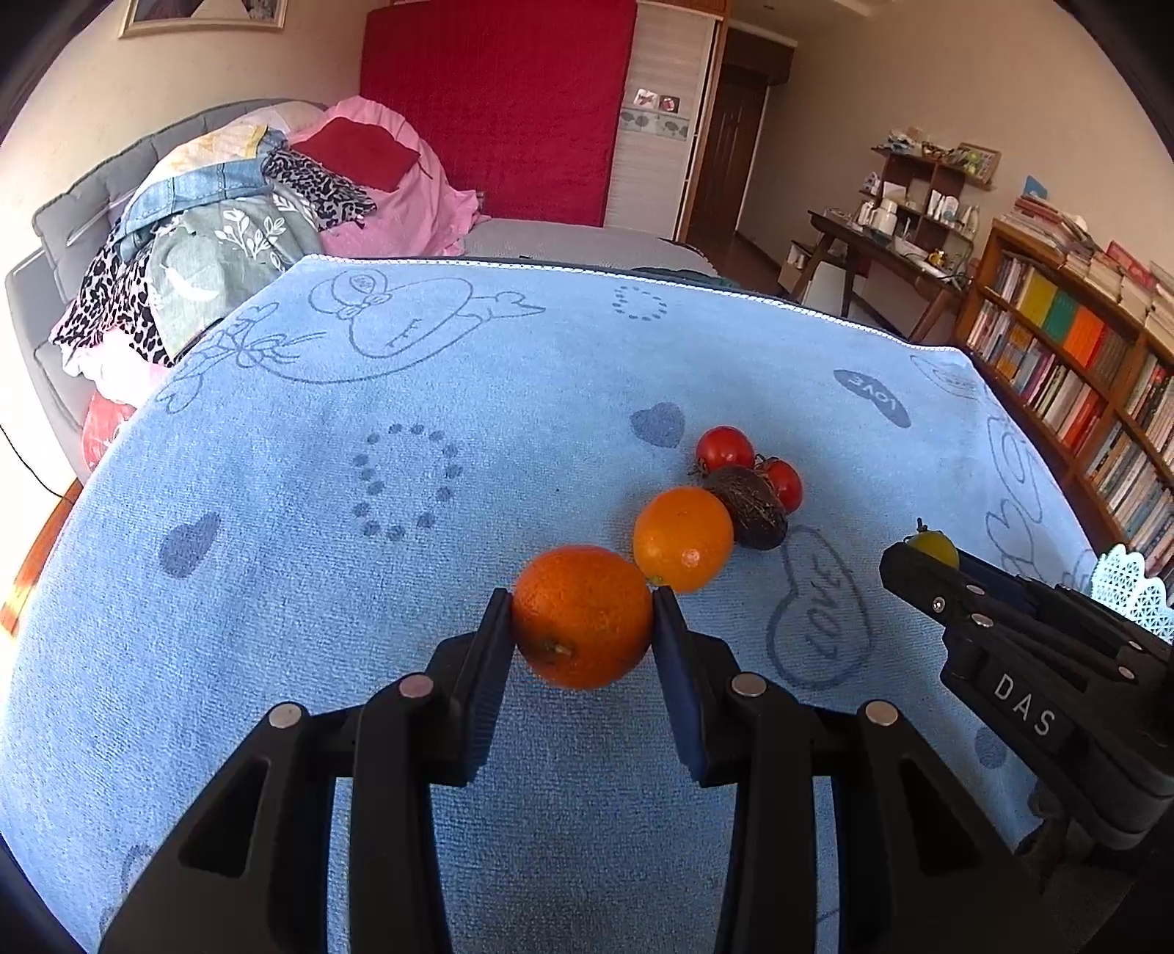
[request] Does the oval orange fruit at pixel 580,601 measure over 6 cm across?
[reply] nope
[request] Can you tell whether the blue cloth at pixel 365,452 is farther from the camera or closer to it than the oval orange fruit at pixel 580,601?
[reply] farther
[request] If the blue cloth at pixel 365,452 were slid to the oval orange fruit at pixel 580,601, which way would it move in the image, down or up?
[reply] down
